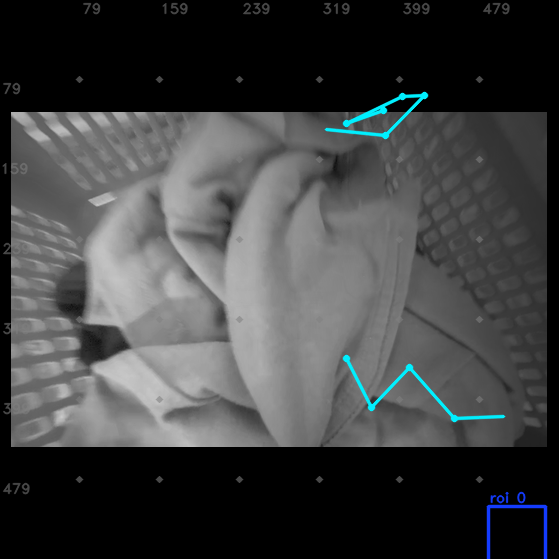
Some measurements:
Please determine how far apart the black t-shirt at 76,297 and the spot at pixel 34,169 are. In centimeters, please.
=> 9
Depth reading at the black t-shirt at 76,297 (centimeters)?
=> 13
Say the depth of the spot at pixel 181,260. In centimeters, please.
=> 13
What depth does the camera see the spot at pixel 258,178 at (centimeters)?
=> 13
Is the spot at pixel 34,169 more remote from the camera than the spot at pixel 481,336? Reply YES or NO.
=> YES
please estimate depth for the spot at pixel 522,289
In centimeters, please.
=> 13
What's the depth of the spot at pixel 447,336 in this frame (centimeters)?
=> 11
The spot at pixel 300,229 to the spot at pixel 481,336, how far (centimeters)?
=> 10
